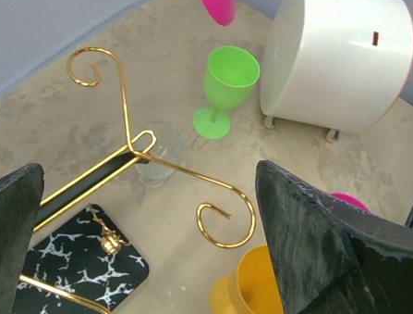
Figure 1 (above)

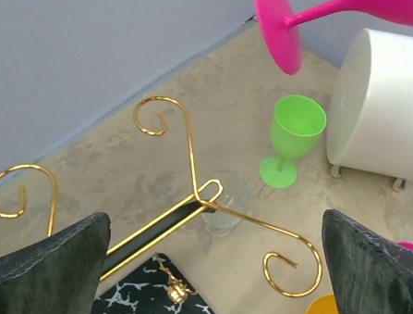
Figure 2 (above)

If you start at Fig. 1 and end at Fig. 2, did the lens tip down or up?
up
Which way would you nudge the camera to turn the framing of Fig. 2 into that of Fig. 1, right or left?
right
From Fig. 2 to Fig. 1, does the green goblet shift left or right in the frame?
left
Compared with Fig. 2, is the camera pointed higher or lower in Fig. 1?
lower
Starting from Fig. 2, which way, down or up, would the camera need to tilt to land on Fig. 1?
down
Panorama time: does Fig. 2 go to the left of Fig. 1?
yes
